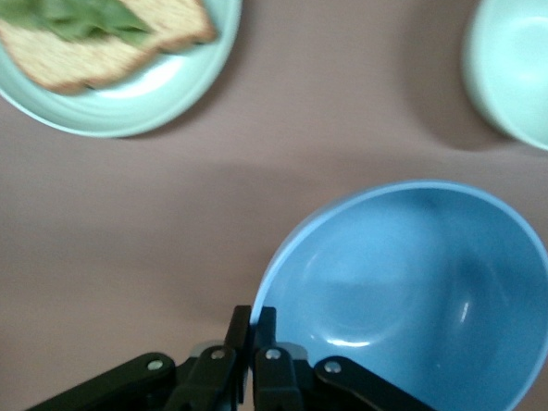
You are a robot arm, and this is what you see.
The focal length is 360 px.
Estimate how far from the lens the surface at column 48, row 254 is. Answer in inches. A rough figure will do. 12in
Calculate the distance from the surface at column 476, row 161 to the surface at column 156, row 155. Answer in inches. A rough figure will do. 10in
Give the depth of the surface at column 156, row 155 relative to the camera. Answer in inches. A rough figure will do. 11in
